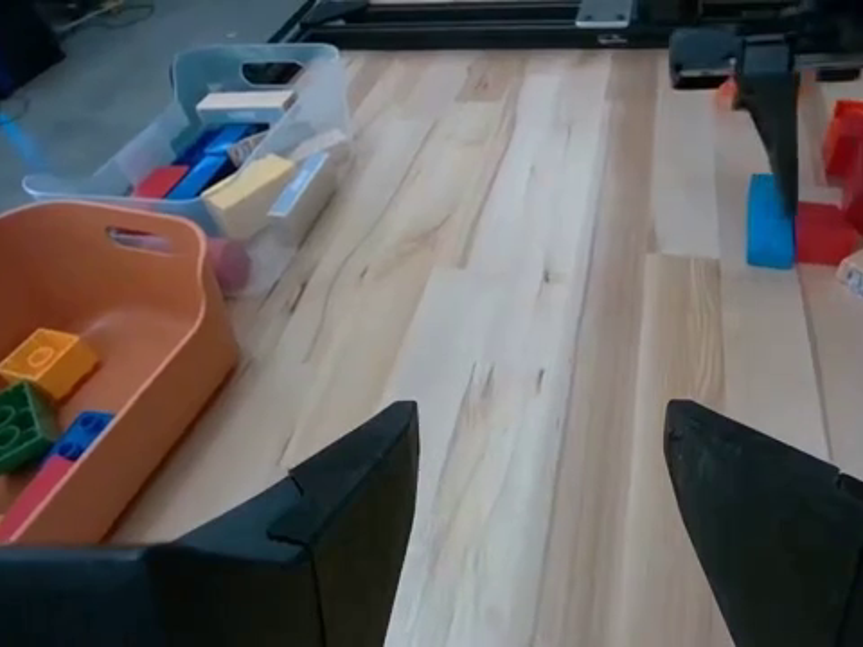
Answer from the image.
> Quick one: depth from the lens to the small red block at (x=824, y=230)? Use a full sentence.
The small red block at (x=824, y=230) appears at a camera distance of 34.1 centimetres.
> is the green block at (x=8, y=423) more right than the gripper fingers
No
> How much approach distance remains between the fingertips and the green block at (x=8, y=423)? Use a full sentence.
Along the tool axis, the green block at (x=8, y=423) sits beyond the tool tip by 15.8 centimetres.
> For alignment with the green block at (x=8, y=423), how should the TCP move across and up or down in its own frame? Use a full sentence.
To center the green block at (x=8, y=423) on the tool axis, the gripper moves 25.2 centimetres left and 8.8 centimetres down.
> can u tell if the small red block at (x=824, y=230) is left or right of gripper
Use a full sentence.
With respect to the fingers, the small red block at (x=824, y=230) is located on the right.
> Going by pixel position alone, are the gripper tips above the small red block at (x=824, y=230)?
No.
